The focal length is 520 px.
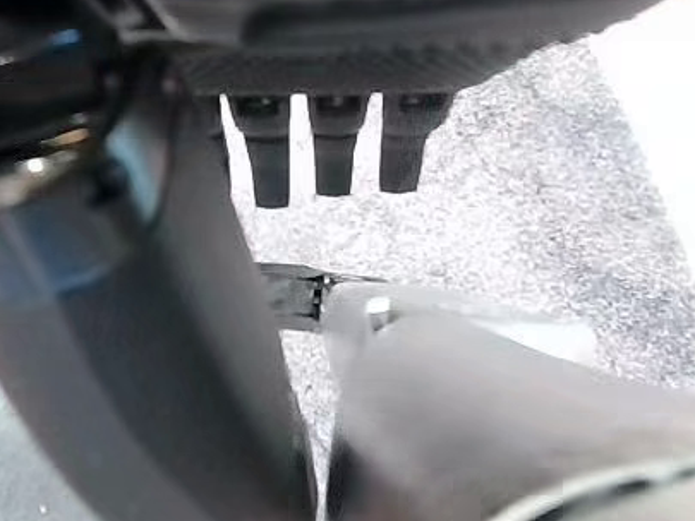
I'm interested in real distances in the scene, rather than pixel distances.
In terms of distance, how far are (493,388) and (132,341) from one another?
0.241 feet

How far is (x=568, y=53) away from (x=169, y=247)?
0.586 meters

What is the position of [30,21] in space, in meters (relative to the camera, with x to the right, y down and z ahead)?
(-0.032, -0.024, 0.048)

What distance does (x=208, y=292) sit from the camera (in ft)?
0.223

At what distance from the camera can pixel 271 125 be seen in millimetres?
113

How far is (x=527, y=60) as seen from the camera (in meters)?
0.544

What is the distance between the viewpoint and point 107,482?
75mm

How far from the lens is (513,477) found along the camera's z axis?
0.261 ft

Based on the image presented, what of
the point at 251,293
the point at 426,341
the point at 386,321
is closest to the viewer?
the point at 251,293

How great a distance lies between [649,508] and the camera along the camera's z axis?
0.072 metres

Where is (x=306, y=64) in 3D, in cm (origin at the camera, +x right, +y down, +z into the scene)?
(-0.6, -2.6, 6.6)

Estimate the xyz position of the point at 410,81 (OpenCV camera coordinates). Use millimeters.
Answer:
(9, -26, 75)

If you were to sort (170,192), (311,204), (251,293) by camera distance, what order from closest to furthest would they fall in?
1. (170,192)
2. (251,293)
3. (311,204)

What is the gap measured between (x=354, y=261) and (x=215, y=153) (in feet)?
1.448

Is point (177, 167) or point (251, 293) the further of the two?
point (251, 293)

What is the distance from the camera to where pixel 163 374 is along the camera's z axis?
66mm

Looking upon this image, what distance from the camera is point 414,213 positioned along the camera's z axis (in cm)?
51.6

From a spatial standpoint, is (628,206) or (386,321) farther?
(628,206)

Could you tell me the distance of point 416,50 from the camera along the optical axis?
6.4cm

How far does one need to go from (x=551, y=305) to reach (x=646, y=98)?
0.766 feet

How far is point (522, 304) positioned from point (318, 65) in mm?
488

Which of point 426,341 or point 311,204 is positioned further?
point 311,204
